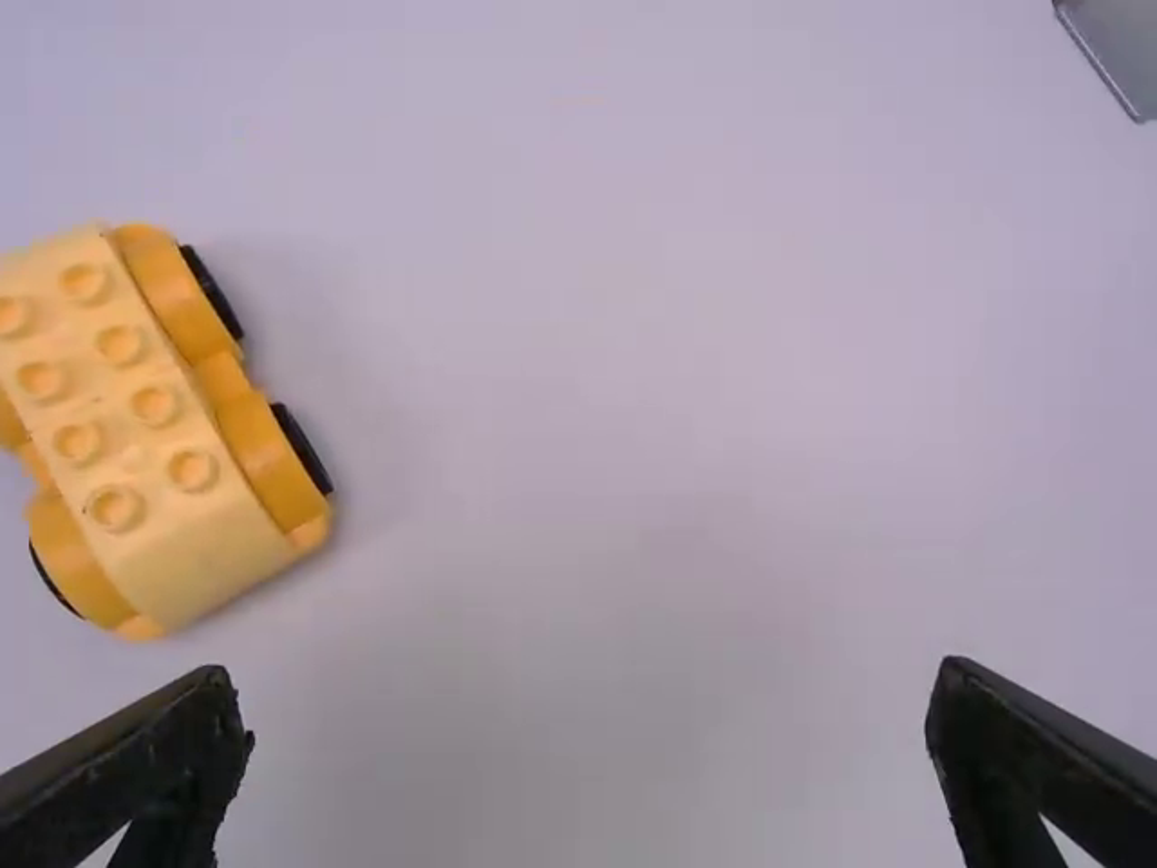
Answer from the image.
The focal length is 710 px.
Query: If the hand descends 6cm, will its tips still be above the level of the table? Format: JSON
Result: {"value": true}
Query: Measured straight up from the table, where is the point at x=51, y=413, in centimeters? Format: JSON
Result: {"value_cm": 3.8}
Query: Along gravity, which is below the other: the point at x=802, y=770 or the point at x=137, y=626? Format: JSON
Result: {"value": "point at x=802, y=770"}
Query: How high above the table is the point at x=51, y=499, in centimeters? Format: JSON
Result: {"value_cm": 2.9}
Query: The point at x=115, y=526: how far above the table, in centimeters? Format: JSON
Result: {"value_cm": 4.2}
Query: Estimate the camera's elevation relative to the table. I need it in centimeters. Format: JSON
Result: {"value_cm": 20.0}
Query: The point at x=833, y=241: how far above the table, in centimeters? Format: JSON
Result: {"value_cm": 0.0}
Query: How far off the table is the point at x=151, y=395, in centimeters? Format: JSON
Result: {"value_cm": 3.7}
